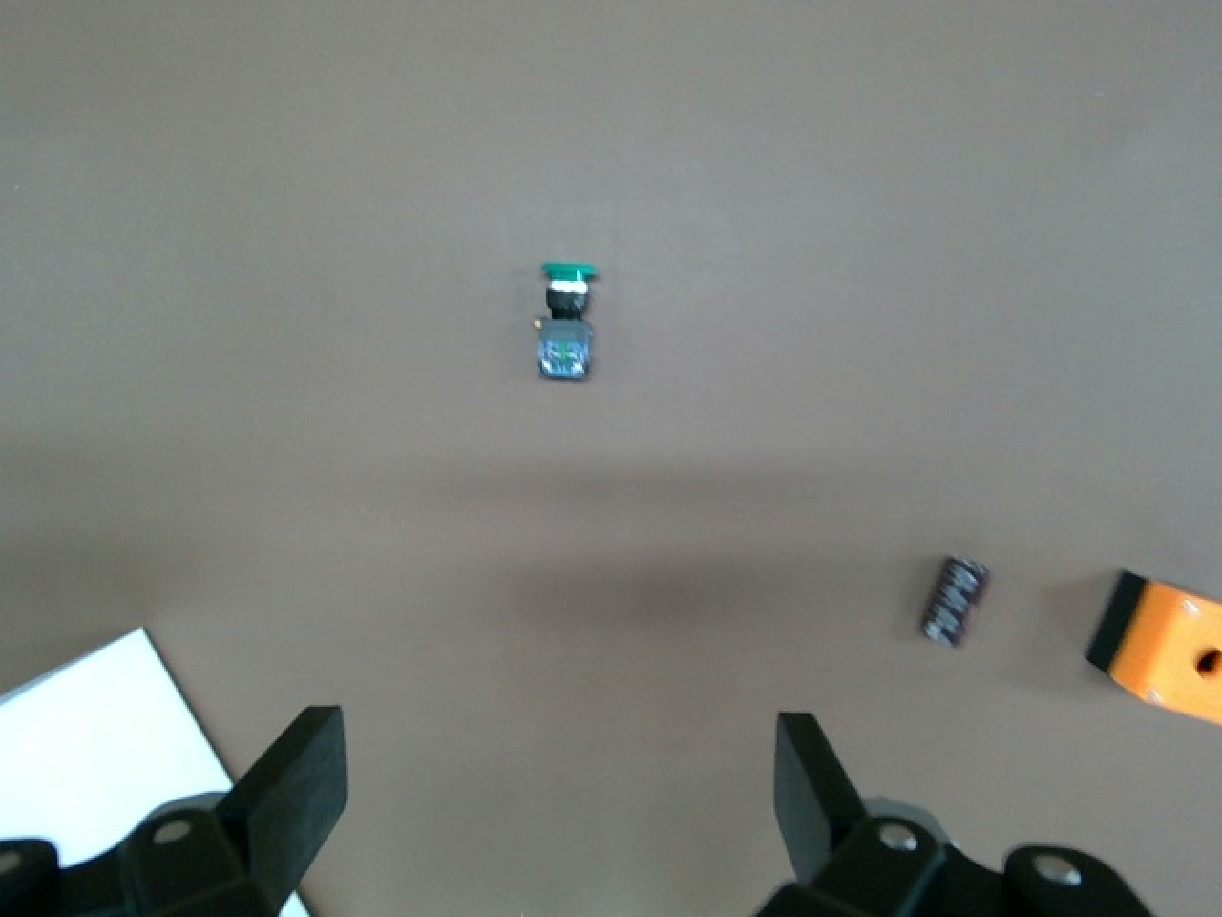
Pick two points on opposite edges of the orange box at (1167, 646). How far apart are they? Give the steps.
Physical size ~ 8.1 cm
Endpoints: (1149, 702), (1185, 591)
Apparent size = sqrt((1185 - 1149)**2 + (702 - 591)**2) = 117 px
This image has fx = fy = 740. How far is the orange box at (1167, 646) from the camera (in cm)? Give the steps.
Distance = focal length * physical size / apparent size = 740 * 8.1 / 117 = 51.2 cm
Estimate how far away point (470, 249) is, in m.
0.53
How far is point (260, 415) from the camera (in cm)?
55.2
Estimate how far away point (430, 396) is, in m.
0.55
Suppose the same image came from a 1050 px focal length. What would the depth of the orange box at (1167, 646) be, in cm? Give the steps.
Distance = focal length * physical size / apparent size = 1050 * 8.1 / 117 = 72.7 cm
